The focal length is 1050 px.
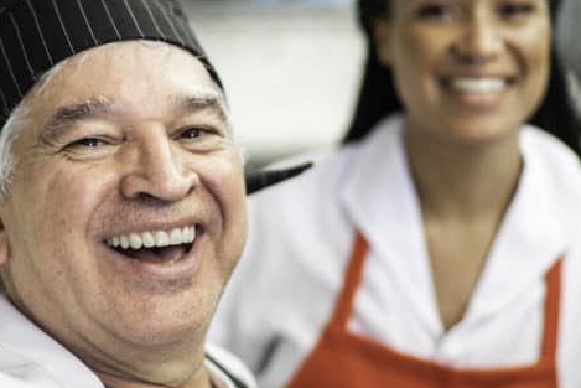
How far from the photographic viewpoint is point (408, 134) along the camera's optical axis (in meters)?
1.72

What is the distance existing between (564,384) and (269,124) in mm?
3726

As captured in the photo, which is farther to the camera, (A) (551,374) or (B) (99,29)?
(A) (551,374)

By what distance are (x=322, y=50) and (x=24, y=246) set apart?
14.0 ft

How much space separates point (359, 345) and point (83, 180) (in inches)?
28.9

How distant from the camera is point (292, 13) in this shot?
16.5ft

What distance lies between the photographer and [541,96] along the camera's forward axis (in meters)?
1.69

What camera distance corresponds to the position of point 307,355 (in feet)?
5.08

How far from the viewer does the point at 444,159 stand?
65.2 inches

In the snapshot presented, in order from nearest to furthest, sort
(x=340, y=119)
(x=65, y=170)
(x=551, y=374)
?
(x=65, y=170)
(x=551, y=374)
(x=340, y=119)

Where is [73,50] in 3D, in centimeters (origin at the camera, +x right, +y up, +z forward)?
(-19, 13, 91)

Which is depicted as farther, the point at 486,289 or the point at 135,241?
the point at 486,289

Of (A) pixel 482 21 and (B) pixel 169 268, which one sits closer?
(B) pixel 169 268

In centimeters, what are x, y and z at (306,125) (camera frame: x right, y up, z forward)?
(8, 34, 521)

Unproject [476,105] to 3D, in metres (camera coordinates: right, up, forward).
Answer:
(0.27, 0.13, 1.56)

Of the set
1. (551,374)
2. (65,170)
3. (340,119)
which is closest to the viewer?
(65,170)

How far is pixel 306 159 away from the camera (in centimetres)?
150

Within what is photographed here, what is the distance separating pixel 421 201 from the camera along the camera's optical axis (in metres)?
1.68

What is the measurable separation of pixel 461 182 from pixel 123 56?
85 cm

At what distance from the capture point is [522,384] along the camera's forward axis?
1526 mm

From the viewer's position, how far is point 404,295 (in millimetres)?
1556

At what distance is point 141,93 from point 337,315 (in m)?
0.72

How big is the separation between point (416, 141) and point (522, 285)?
0.95 feet
